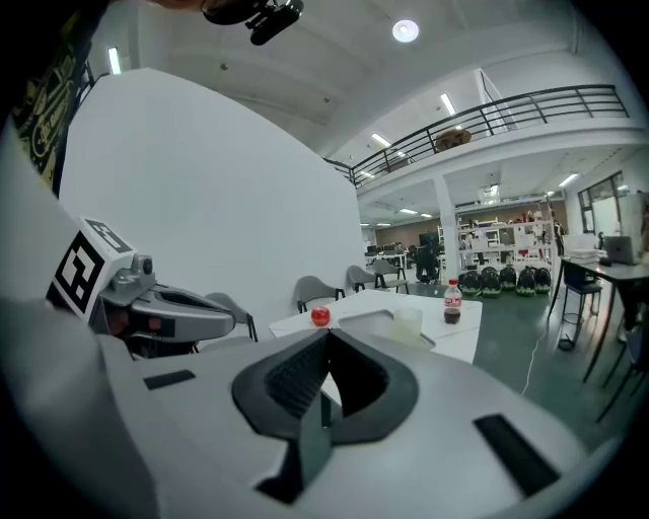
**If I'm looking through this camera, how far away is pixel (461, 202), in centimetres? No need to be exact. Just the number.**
451

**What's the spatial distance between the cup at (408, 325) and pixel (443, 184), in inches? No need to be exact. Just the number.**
133

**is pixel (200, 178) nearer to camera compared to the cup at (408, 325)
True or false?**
False.

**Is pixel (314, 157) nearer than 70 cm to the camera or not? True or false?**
False.

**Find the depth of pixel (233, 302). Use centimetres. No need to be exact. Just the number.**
115

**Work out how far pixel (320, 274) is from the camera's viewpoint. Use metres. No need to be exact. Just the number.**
1.78

